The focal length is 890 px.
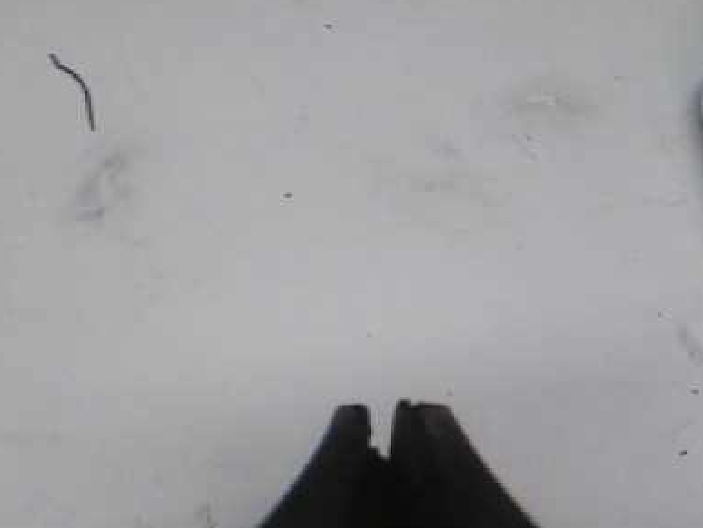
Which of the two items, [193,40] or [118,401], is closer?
[118,401]

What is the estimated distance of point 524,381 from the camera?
1.066 feet

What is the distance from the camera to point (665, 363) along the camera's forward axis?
325 mm

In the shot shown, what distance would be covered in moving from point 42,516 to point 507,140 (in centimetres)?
21.8

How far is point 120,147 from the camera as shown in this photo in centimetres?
34.6

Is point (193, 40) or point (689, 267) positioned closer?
point (689, 267)

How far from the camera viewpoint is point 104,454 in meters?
0.321

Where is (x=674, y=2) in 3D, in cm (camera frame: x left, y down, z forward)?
(-13.0, -10.5, 35.5)

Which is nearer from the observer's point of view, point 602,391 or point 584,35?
point 602,391

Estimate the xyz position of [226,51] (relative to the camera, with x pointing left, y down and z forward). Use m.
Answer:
(0.049, -0.083, 0.354)

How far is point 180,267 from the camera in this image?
33.5cm

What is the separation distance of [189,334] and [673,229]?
186mm

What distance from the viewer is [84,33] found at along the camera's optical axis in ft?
1.168

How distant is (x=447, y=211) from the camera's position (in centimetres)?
33.9

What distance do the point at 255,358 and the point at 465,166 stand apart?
0.356 ft

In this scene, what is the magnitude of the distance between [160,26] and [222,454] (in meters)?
0.168

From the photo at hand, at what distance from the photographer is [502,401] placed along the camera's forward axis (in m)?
0.324

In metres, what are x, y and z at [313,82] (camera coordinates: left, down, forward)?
(0.015, -0.071, 0.351)

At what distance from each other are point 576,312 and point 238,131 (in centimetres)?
14.6

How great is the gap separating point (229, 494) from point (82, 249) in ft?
0.346

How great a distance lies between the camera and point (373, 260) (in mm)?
335
